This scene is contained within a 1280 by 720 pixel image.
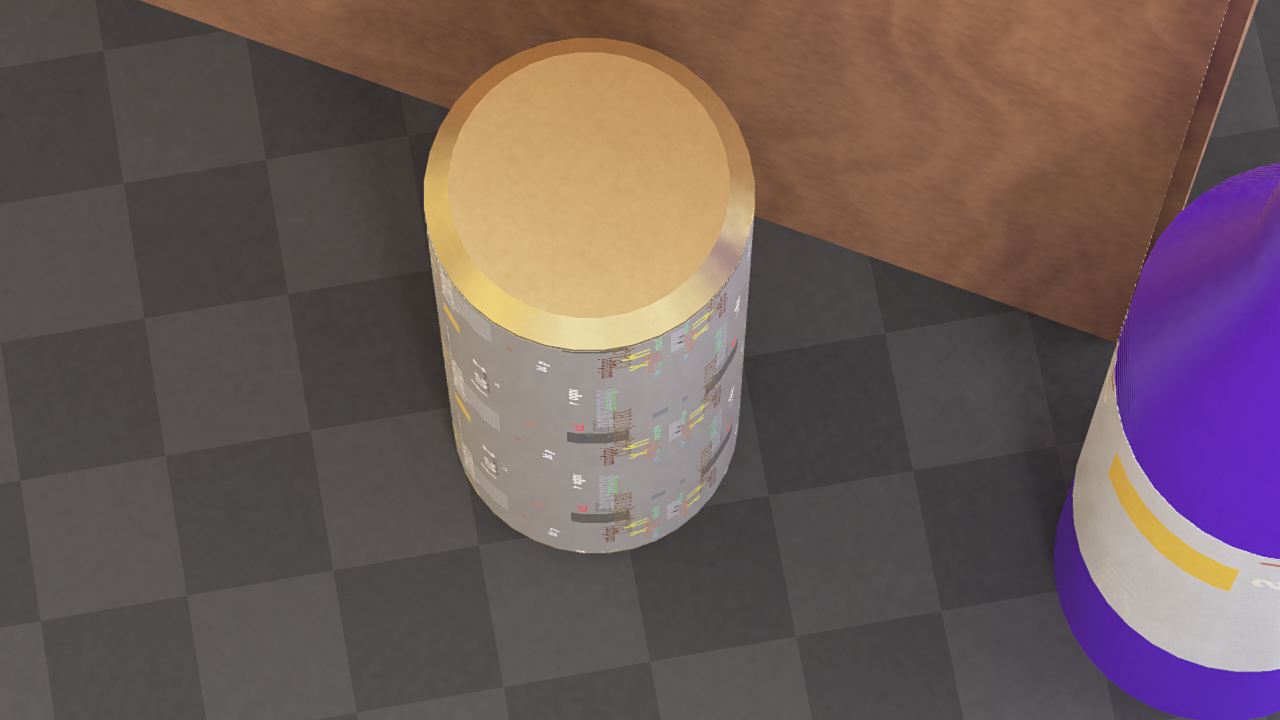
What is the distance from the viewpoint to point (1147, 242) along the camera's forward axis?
32.05 inches

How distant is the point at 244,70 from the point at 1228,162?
18.9 cm

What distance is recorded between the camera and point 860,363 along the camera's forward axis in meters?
0.87

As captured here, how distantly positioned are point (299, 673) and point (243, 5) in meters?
0.13

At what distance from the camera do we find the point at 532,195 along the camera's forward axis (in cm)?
73.6

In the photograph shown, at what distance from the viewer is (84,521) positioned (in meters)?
0.86

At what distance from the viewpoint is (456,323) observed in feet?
2.48

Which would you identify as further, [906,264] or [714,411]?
[906,264]

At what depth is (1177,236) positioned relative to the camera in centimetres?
72.1

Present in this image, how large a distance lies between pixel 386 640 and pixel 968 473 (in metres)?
0.11

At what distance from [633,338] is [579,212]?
0.072ft

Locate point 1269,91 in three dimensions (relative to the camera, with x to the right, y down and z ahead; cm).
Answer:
(12.0, -5.1, 88.5)

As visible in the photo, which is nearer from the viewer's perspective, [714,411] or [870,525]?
[714,411]

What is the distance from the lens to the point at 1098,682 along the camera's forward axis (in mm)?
850

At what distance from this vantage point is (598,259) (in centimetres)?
73.3

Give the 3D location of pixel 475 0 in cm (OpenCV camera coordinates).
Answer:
(-2.9, -6.4, 82.3)
